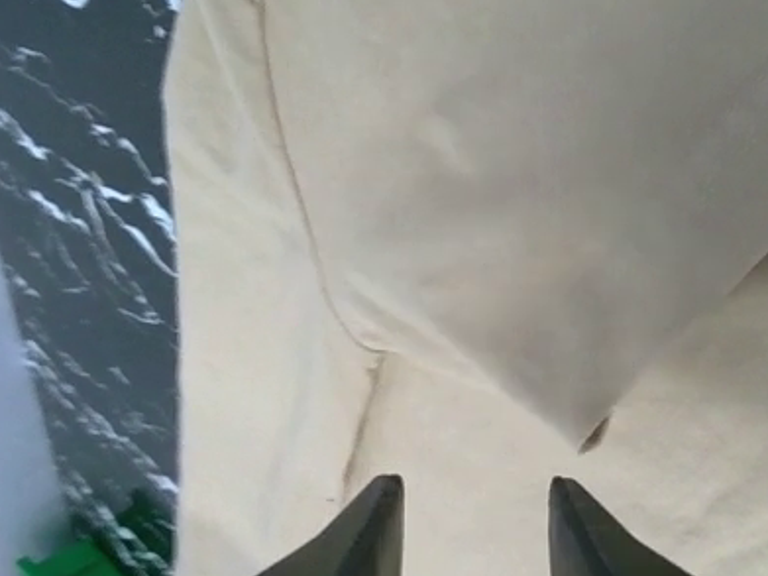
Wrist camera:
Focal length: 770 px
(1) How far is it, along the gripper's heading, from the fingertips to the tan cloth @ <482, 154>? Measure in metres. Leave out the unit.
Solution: 0.102
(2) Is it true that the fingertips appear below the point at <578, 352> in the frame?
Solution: yes
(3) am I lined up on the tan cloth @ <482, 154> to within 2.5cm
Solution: yes
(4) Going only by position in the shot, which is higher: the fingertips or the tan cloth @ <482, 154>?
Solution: the tan cloth @ <482, 154>
